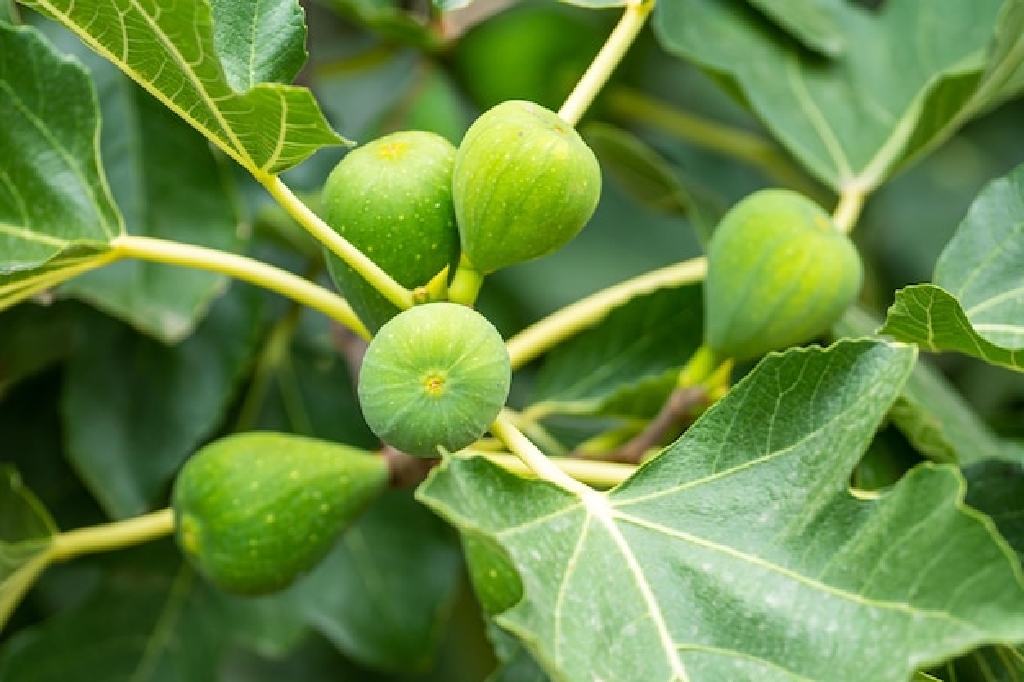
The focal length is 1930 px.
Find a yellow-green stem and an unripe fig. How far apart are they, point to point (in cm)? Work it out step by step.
Yellow-green stem: at (242, 273), depth ≈ 44.6 cm
Unripe fig: at (269, 506), depth ≈ 44.2 cm
Difference in the image plane ≈ 5.4 cm
Depth difference = 44.6 - 44.2 = 0.4 cm
Total distance = √(difference in the image plane² + depth difference²) = √(5.4² + 0.4²) = 5.4 cm
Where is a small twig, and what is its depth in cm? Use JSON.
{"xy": [663, 424], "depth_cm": 47.3}
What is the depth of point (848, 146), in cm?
53.9
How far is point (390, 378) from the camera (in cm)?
38.6
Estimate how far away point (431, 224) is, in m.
0.412
